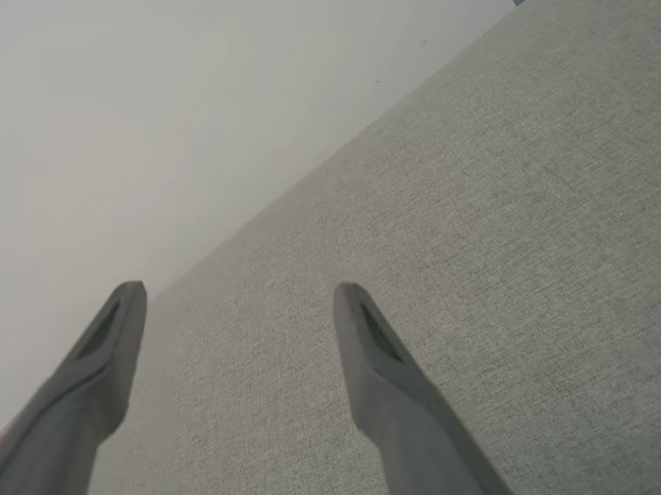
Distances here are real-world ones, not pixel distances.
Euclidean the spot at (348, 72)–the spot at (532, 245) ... 40.5 cm
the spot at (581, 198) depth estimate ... 22.7 cm
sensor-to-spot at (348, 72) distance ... 56.9 cm
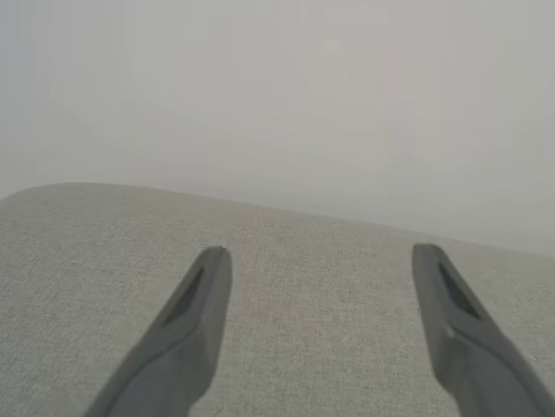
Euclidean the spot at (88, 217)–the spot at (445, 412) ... 30.8 cm
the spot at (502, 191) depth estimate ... 60.8 cm
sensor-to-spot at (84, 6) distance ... 52.8 cm
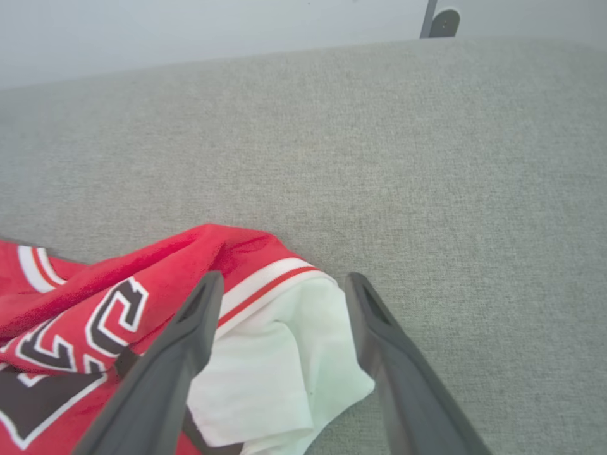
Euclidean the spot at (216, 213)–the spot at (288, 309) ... 9.5 cm
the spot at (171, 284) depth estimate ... 14.0 cm
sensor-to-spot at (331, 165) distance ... 23.4 cm
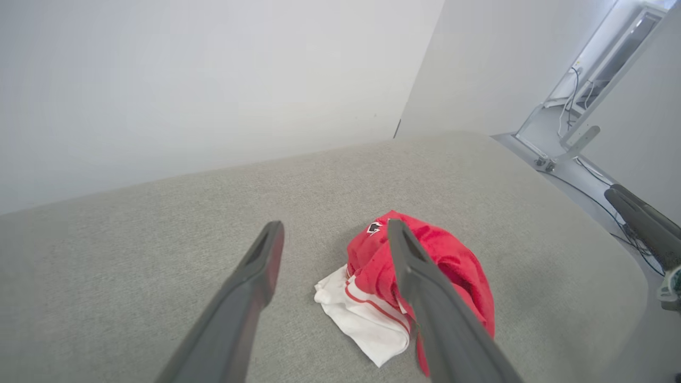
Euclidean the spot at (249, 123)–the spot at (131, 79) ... 21.4 cm
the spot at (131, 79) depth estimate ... 39.6 cm
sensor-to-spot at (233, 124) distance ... 54.3 cm
